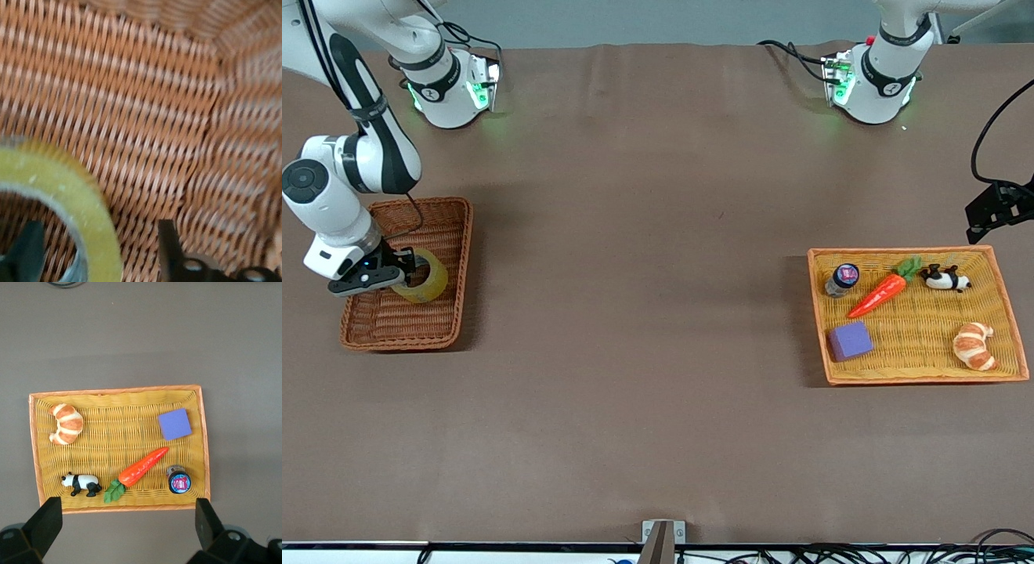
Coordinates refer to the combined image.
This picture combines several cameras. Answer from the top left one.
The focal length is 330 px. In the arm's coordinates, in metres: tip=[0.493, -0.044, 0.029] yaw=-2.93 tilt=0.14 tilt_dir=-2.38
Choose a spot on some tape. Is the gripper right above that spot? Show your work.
Tape: pixel (95, 208)
Where the gripper would land: (99, 236)
Gap right in the picture ≈ -0.004 m
Gap up in the picture ≈ 0.020 m
Picture right, in the arm's axes = (cos(yaw), sin(yaw)) = (cos(-2.93), sin(-2.93)) = (-0.978, -0.210)
Picture up, in the arm's axes = (-sin(yaw), cos(yaw)) = (0.210, -0.978)
Move = gap right × picture right + gap up × picture up = -0.004 × (-0.978, -0.210) + 0.020 × (0.210, -0.978) = (0.008, -0.019) m
New position = tip + move = (0.493, -0.044) + (0.008, -0.019) = (0.501, -0.063) m
Length of the move = √(0.008² + (-0.019)²) = 0.021 m
Lined up (within 0.02 m)? 0.021 ≥ 0.02, so no
